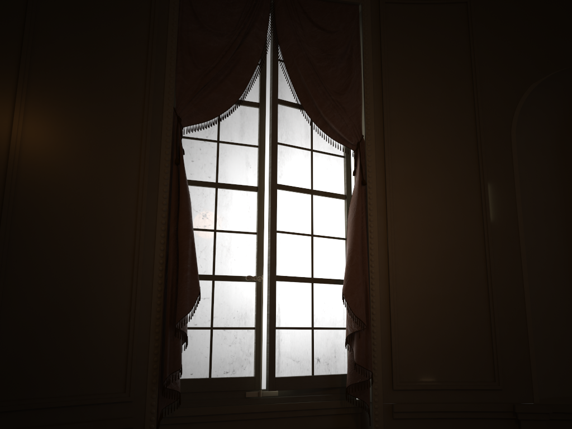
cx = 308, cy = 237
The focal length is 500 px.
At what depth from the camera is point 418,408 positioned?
309cm

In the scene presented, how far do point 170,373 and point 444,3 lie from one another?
3.21 metres

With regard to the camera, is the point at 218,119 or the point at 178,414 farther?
the point at 218,119

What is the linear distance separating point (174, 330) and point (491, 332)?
78.4 inches

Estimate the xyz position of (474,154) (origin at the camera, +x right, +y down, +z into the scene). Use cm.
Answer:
(116, -58, 346)

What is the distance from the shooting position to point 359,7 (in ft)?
12.2

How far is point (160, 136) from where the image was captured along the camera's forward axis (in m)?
2.97

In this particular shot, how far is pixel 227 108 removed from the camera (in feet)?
10.6

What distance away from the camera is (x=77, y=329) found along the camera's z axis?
254cm

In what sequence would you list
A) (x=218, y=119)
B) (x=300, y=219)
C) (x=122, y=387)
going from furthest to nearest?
(x=300, y=219), (x=218, y=119), (x=122, y=387)

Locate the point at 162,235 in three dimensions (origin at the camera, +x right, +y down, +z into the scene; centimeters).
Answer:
(-84, -1, 286)

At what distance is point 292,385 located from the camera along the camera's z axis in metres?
3.13

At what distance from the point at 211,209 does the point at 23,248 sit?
3.80 feet

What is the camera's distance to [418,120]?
353 centimetres

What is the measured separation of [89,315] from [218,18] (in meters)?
2.07

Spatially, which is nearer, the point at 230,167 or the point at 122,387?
the point at 122,387

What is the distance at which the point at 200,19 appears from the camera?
318cm

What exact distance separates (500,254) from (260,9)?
2.36m

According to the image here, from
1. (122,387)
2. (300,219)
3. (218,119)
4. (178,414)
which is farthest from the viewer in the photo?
(300,219)

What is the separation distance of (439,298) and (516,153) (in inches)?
45.2

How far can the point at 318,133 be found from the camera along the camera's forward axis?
343cm

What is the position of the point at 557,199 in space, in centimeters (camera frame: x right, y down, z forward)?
(187, -29, 372)
